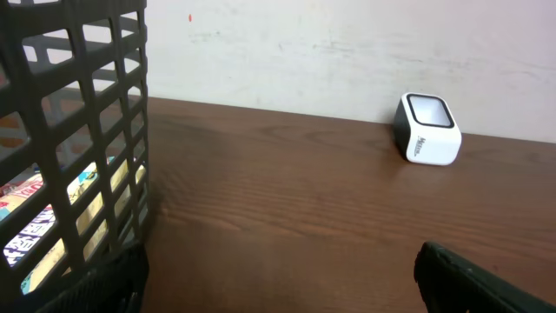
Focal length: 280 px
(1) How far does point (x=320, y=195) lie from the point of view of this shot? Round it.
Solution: 0.39 meters
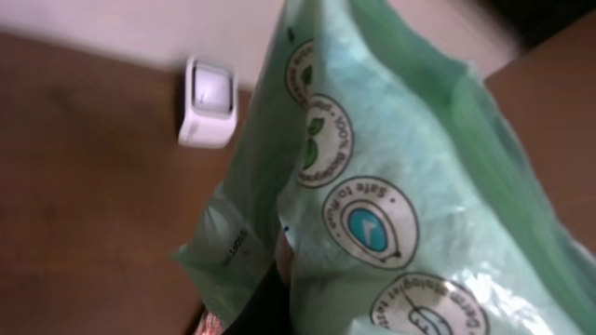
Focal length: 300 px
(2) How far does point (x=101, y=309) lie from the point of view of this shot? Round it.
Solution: 0.35 meters
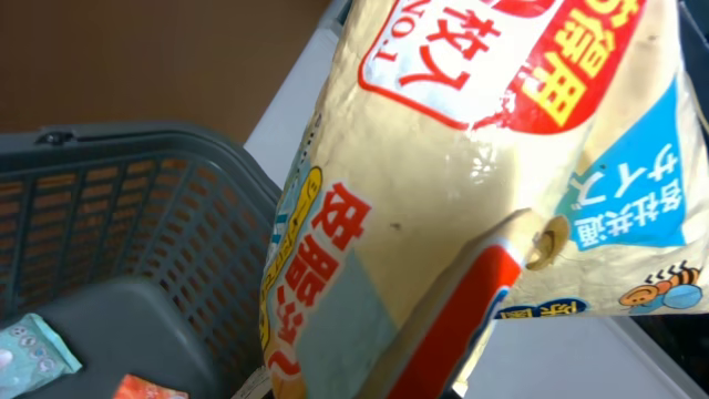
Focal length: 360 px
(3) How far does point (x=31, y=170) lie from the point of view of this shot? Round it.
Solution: 0.27 meters
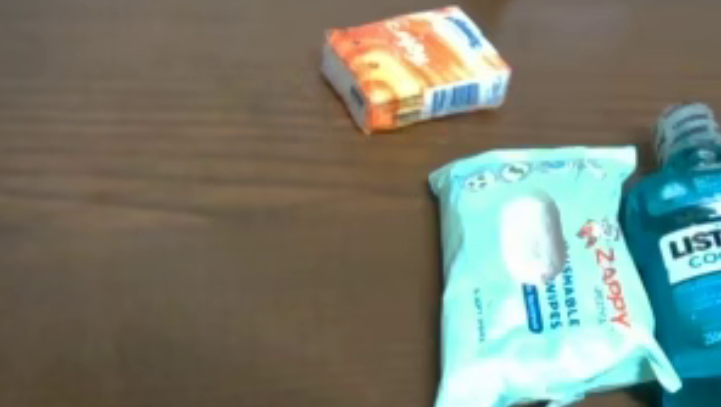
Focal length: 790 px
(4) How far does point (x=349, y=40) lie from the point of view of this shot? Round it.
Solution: 0.38 meters
